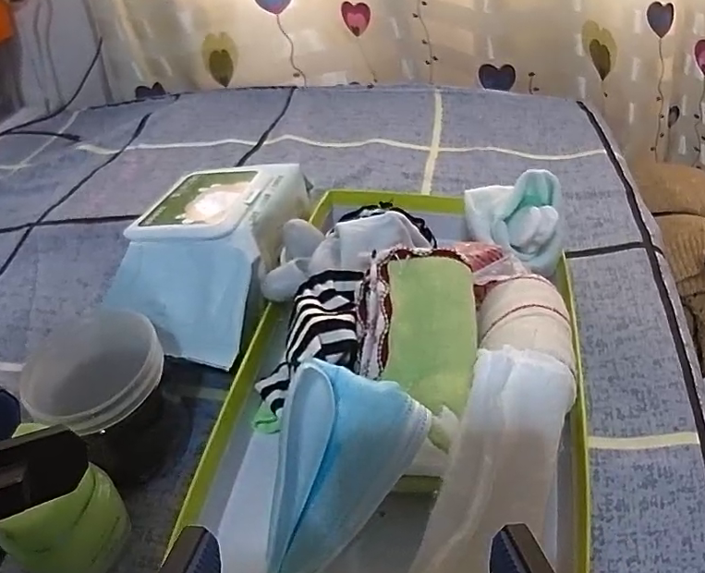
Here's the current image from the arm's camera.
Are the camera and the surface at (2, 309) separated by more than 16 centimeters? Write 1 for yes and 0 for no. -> 1
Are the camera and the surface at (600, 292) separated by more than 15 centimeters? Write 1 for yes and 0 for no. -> 1
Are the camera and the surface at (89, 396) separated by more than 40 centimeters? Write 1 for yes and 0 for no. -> 0
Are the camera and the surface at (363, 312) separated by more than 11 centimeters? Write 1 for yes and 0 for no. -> 1
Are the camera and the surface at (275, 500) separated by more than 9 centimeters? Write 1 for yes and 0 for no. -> 1
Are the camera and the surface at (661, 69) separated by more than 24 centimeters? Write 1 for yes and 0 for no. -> 1
